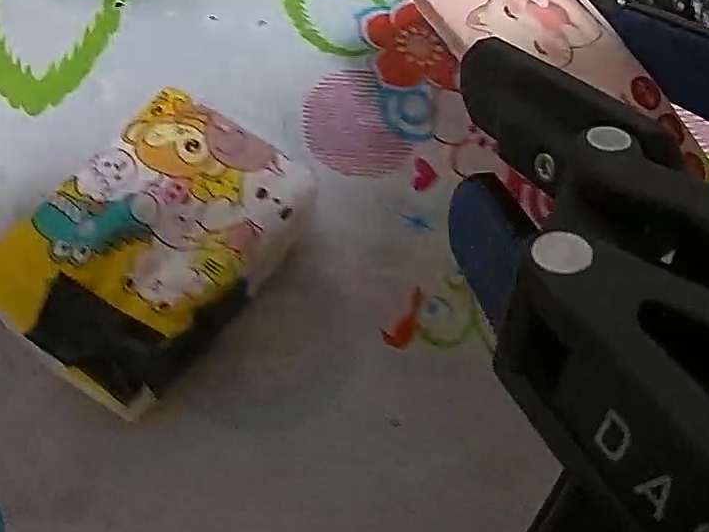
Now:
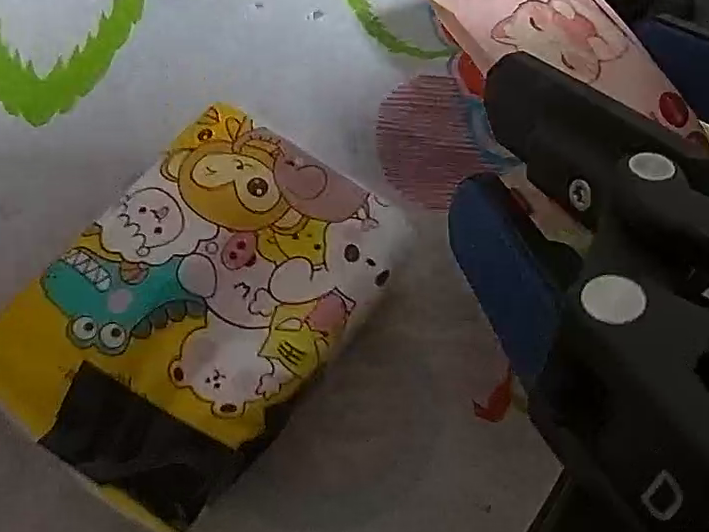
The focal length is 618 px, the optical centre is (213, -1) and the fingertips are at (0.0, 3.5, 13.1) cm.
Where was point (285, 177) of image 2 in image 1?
[214, 139]
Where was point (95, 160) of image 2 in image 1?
[77, 140]
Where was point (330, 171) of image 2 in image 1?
[249, 134]
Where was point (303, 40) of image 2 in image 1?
[248, 44]
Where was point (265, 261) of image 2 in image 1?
[196, 200]
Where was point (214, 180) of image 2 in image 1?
[160, 141]
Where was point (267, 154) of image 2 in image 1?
[201, 122]
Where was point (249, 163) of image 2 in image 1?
[187, 129]
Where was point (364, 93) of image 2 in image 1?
[296, 84]
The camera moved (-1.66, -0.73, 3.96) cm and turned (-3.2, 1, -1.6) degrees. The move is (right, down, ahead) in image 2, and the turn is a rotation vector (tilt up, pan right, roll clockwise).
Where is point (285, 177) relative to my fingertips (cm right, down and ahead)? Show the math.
In image 1: (214, 139)
Lens distortion: small
With the camera's turn undone = (214, 139) rotated by (3.2, -1, 1.6) degrees = (200, 103)
Parallax in x = 200 − 285 = -85 px
Pixels from centre = 200 − 213 = -13 px
Depth = (focal length × move right − pixels from centre × move ahead) ÷ parallax = (618 × (-1.66) − (-13) × 3.96) ÷ (-85) = (-1025.88 − (-51.48)) ÷ (-85) = -974.4 ÷ (-85) = 11.5 cm
Right of the camera = (x − centre x) × depth ÷ focal length = (285 − 213) × 11.5 ÷ 618 = 1.3 cm
Down from the camera = (y − centre y) × depth ÷ focal length = (177 − (-1)) × 11.5 ÷ 618 = 3.3 cm
From the fingertips = (right, down, depth) − fingertips = (1.3, 3.3, 11.5) − (0.0, 3.5, 13.1) = (1.3, -0.2, -1.6) cm
Is that point where the fingertips would close? yes
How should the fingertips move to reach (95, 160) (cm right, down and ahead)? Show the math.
In image 1: (77, 140)
Lens distortion: small
With the camera's turn undone = (77, 140) rotated by (3.2, -1, 1.6) degrees = (64, 101)
Parallax in y = 101 − 160 = -59 px
Pixels from centre = 101 − (-1) = 102 px
Depth = (focal length × move down − pixels from centre × move ahead) ÷ parallax = (618 × (-0.73) − 102 × 3.96) ÷ (-59) = (-451.14 − 403.92) ÷ (-59) = -855.06 ÷ (-59) = 14.5 cm
Right of the camera ≈ -2.9 cm
Down from the camera ≈ 3.9 cm
From the fingertips = (right, down, depth) − fingertips = (-2.9, 3.9, 14.5) − (0.0, 3.5, 13.1) = (-2.9, 0.4, 1.4) cm
Is that point where the fingertips would close? maybe
